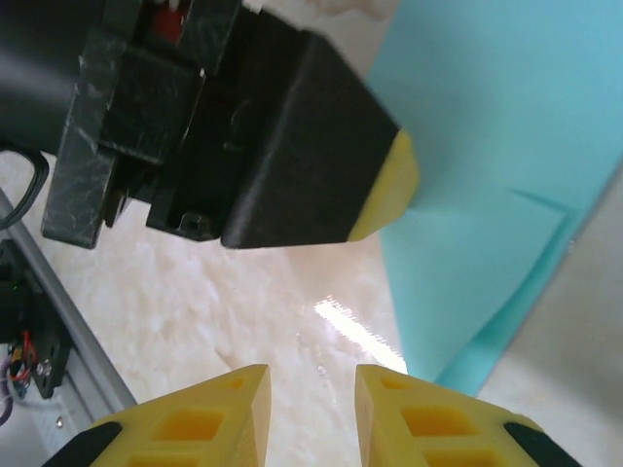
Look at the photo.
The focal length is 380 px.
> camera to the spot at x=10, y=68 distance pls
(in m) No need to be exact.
approximately 0.07 m
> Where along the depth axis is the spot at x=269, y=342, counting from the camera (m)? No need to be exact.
approximately 0.19 m
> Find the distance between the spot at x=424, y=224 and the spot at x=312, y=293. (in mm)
approximately 60 mm
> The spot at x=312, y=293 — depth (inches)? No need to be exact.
approximately 7 in
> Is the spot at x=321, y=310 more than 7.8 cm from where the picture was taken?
yes
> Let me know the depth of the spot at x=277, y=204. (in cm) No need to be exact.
approximately 10 cm
